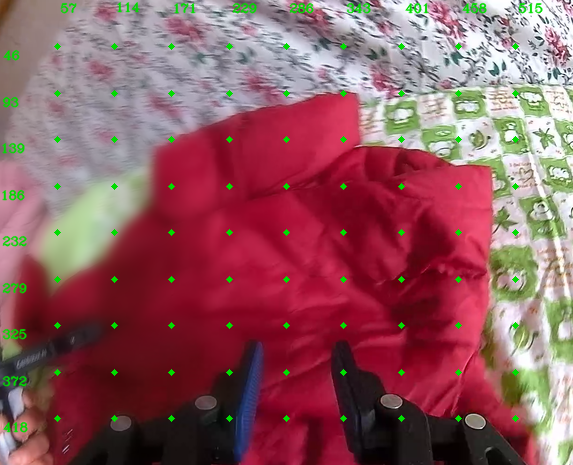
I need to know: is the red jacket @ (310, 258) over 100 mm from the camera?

Yes

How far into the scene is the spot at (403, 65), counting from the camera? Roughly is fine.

266 mm

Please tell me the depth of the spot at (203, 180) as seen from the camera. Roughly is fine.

305 mm

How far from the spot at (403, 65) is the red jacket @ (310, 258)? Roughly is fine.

248 mm

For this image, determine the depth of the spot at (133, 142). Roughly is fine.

412 mm

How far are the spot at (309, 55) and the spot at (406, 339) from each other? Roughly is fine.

303 mm

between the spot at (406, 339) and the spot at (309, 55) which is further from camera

The spot at (309, 55)

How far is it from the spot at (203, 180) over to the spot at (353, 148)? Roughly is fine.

161 mm

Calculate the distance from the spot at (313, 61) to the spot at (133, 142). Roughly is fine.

309 mm

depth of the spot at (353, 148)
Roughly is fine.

268 mm

